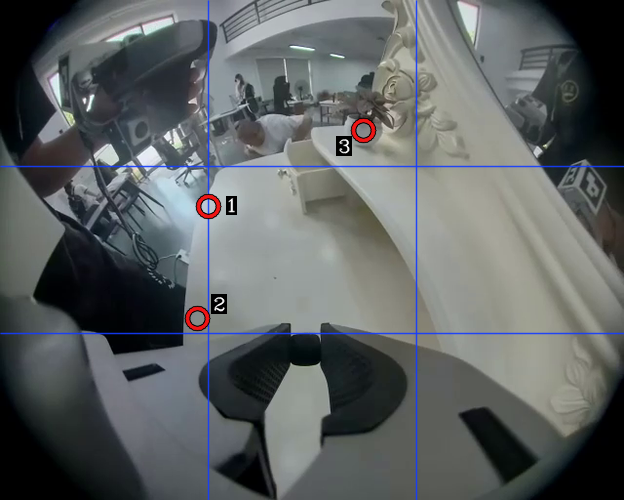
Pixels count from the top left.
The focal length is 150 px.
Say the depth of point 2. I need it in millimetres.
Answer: approx. 192 mm
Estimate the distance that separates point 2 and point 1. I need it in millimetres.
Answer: approx. 264 mm
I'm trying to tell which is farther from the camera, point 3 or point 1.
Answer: point 1
